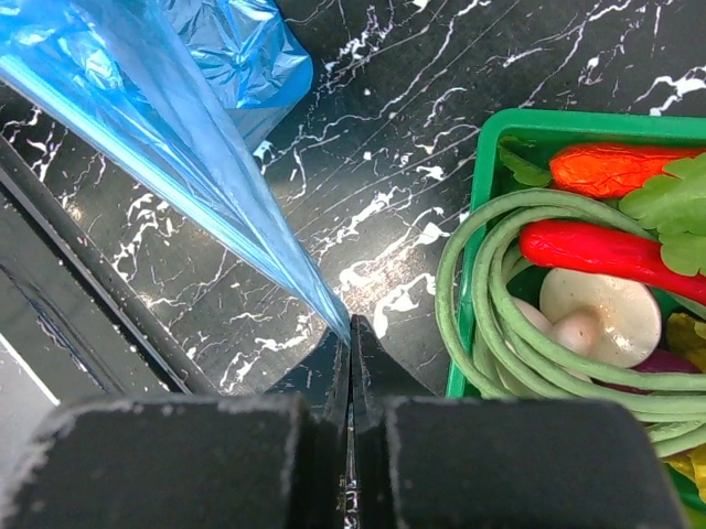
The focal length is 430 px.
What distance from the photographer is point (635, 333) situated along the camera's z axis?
27.7 cm

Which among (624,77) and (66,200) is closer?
(624,77)

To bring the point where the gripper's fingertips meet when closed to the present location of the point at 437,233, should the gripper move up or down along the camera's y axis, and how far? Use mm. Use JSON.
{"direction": "up", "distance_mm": 48}

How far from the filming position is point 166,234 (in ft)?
1.318

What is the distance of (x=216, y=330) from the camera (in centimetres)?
40.9

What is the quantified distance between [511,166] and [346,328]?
21.4 cm

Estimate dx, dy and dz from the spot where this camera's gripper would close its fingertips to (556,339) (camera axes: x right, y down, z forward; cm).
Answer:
(12.4, 2.4, 11.6)

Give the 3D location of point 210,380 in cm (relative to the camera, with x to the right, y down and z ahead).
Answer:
(-14.4, 10.9, 42.1)

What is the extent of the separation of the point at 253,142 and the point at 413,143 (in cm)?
13.0

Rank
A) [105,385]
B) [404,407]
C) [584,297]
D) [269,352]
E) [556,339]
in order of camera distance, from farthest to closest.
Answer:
[105,385]
[269,352]
[584,297]
[556,339]
[404,407]

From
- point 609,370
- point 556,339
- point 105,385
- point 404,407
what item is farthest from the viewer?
point 105,385

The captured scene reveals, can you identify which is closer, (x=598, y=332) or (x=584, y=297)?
(x=598, y=332)

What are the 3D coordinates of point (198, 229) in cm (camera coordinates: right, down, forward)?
(-14.5, -3.6, 39.3)

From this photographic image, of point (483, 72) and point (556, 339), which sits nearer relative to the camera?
point (556, 339)

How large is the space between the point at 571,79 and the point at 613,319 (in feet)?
0.562

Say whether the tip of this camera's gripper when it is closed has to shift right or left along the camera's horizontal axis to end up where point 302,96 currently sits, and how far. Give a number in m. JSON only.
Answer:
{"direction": "left", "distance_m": 0.042}

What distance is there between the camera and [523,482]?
3.1 centimetres

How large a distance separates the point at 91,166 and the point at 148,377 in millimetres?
213

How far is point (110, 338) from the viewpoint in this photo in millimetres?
436

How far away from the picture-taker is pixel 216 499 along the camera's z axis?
0.030 m

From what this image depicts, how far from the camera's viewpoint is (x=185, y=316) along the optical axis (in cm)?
41.4

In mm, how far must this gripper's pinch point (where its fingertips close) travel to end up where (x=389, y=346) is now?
232

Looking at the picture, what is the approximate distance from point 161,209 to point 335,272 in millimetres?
175

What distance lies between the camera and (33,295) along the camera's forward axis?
0.446 meters

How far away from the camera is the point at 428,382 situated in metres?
0.373

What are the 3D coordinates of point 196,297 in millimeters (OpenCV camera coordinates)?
(-151, 26, 407)

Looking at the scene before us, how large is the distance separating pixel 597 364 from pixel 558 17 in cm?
24.0
